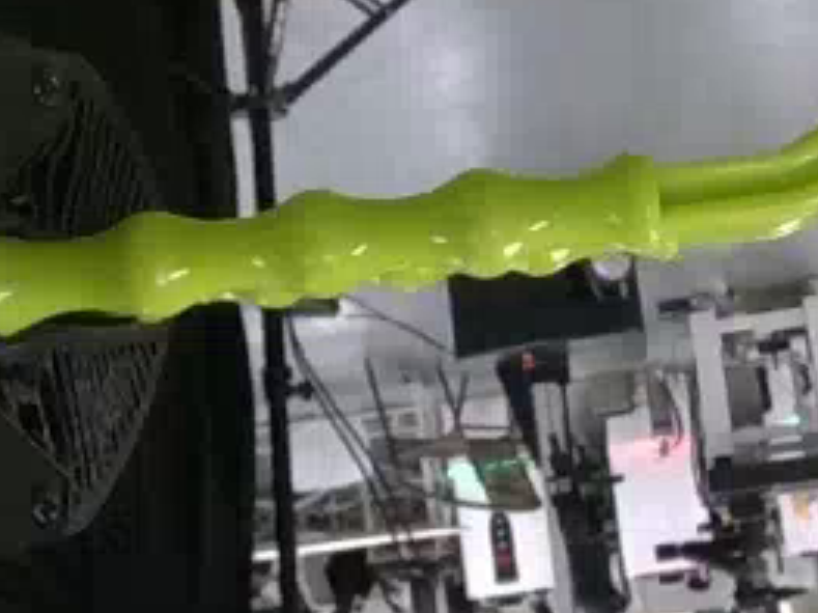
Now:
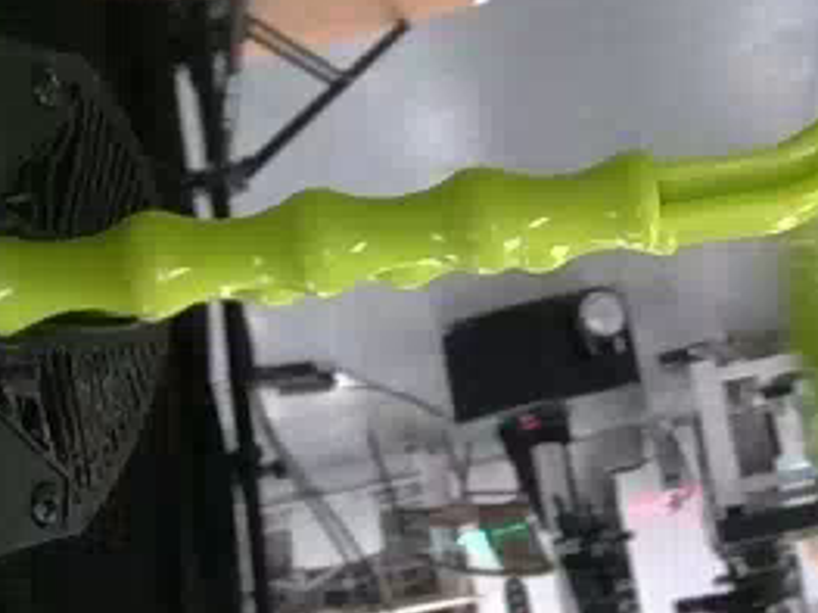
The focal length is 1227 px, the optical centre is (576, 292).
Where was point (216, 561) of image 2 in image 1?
[241, 475]
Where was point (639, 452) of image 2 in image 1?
[630, 397]
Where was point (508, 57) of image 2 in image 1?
out of view
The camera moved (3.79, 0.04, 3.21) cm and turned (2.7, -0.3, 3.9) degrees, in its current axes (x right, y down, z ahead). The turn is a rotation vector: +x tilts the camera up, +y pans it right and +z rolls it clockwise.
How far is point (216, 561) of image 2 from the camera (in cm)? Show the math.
Match in image 1: (241, 475)
Lens distortion: small
Without the rotation = (241, 475) rotated by (-2.7, 0.3, -3.9) degrees = (260, 557)
Parallax in x = 260 - 216 = 44 px
Pixels from centre = 260 - 576 = -316 px
Depth = (focal length * move right - pixels from centre * move ahead) / parallax = (1227 * 3.79 - (-316) * 3.21) / 44 = (4650.33 - (-1014.36)) / 44 = 5664.69 / 44 = 128.7 cm
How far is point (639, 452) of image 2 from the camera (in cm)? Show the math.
Match in image 1: (630, 397)
Lens distortion: small
Without the rotation = (630, 397) rotated by (-2.7, 0.3, -3.9) degrees = (646, 451)
Parallax in x = 646 - 639 = 7 px, too small to triangulate
Depth ≈ 512.5 cm
